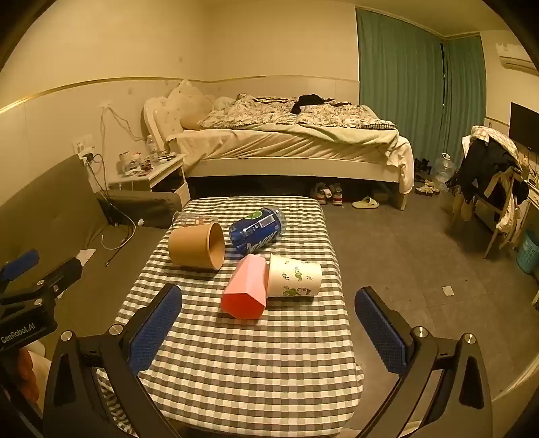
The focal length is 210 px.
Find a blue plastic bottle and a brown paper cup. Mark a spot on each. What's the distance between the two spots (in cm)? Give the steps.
Blue plastic bottle: at (249, 233), depth ≈ 39.1 cm
Brown paper cup: at (199, 245), depth ≈ 33.7 cm
Offset across the image ≈ 8.4 cm
Depth offset = 39.1 - 33.7 = 5.4 cm
Total distance = √(offset across the image² + depth offset²) = √(8.4² + 5.4²) = 10.0 cm
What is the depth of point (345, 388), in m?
0.19
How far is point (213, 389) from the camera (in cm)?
19.8
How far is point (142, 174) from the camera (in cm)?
105.0
